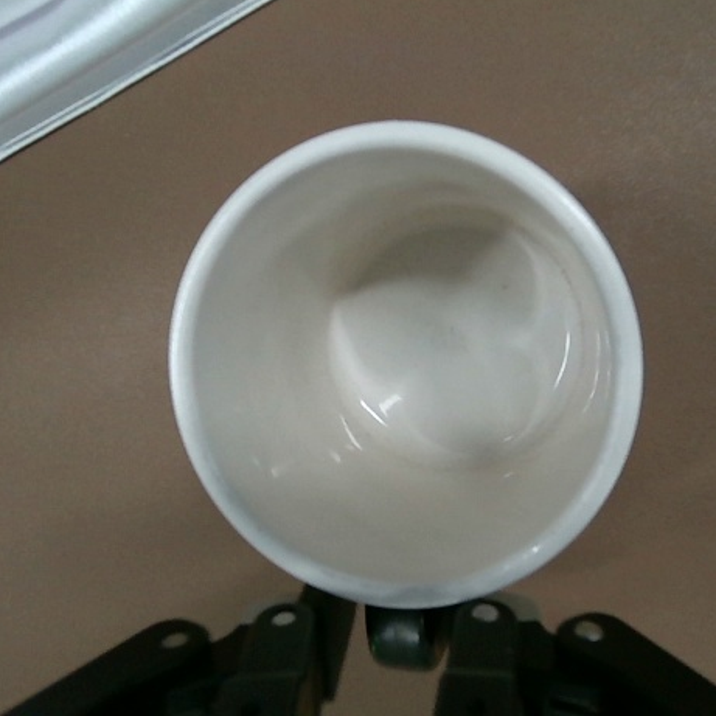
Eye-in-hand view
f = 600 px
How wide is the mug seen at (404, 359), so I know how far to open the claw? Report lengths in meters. 0.09 meters, roughly.
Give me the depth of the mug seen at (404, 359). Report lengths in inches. The depth is 8 inches.
